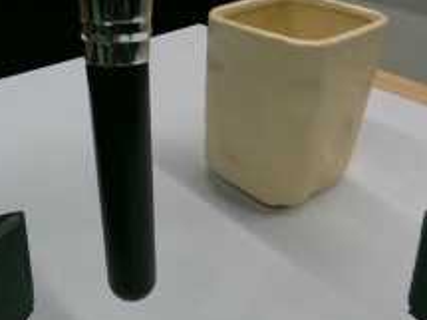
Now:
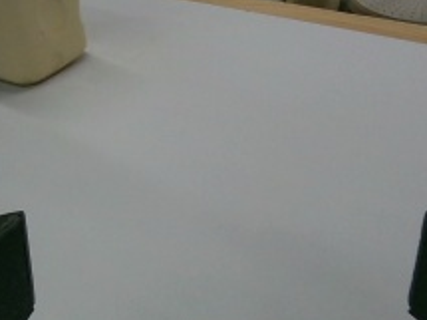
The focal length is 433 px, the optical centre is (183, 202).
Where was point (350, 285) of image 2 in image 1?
out of view
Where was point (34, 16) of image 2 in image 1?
[323, 140]
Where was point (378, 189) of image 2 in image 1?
out of view
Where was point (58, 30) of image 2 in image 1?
[335, 154]
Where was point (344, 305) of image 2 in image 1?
out of view
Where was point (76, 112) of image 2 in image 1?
[350, 270]
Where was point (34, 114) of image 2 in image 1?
[295, 259]
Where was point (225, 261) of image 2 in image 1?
out of view
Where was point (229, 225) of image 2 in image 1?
out of view
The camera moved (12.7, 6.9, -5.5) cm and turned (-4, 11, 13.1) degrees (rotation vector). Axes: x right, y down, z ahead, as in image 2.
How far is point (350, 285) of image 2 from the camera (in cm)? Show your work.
In image 1: out of view, so can't triangulate
Depth ≈ 19.1 cm
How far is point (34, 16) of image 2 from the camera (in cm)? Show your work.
In image 1: (323, 140)
Lens distortion: small
Corrected for the turn = (323, 140) rotated by (4, -11, -13.1) degrees = (217, 92)
Shift in x = 217 − 34 = 183 px
Pixels from centre = 217 − 183 = 34 px
Depth = (focal length × move right − pixels from centre × move ahead) / shift = (433 × 12.7 − 34 × (-5.5)) / 183 = (5499.1 − (-187)) / 183 = 5686.1 / 183 = 31.1 cm
